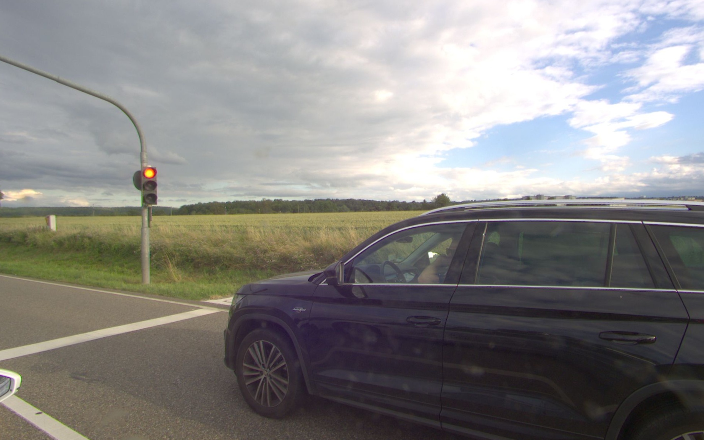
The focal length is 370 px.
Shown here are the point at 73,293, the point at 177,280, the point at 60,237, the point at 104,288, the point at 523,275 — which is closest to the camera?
the point at 523,275

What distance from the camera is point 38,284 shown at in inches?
429

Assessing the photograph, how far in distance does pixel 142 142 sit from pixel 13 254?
20993mm

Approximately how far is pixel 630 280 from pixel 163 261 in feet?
55.6

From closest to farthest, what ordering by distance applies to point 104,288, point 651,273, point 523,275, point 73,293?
1. point 651,273
2. point 523,275
3. point 73,293
4. point 104,288

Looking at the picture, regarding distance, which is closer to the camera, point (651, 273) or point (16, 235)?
point (651, 273)

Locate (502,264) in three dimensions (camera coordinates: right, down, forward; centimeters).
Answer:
(91, 26, 228)

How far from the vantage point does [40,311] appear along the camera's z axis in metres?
7.14

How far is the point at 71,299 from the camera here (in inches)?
331

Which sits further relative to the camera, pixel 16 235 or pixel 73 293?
pixel 16 235

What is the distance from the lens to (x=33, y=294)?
925cm

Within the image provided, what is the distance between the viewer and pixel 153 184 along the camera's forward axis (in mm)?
11443

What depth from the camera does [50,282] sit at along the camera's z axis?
11.3m

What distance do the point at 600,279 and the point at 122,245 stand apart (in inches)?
835

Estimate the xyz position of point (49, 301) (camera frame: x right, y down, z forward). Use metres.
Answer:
(-6.65, 1.73, 8.21)

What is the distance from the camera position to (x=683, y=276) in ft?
6.21

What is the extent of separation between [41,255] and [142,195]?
16.5m

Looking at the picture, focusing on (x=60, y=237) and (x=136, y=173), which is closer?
(x=136, y=173)

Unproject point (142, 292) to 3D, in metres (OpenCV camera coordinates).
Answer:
(-5.25, 1.77, 9.37)

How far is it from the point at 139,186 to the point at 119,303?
4792mm

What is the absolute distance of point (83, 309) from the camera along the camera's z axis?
737cm

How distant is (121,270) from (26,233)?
16778 millimetres

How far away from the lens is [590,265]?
2.11 m
